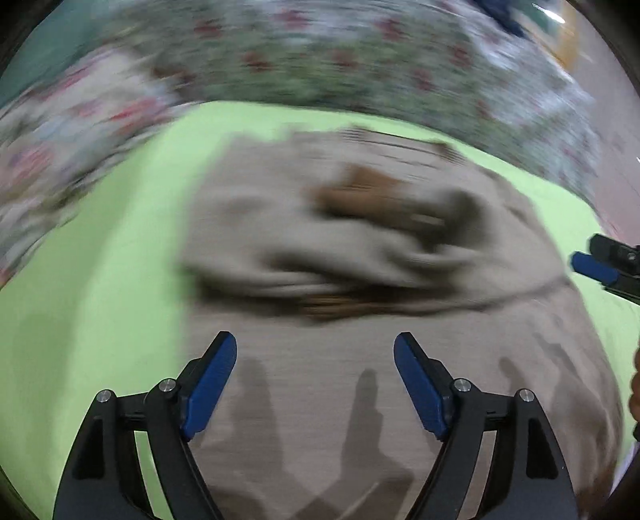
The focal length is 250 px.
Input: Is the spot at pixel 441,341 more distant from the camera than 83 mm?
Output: yes
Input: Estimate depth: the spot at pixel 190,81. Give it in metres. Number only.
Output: 0.29
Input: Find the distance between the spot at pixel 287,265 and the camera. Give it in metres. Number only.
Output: 0.16
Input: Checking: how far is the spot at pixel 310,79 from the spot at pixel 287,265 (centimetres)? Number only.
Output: 33
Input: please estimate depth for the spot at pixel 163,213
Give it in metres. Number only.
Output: 0.20
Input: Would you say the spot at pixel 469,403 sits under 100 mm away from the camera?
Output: yes
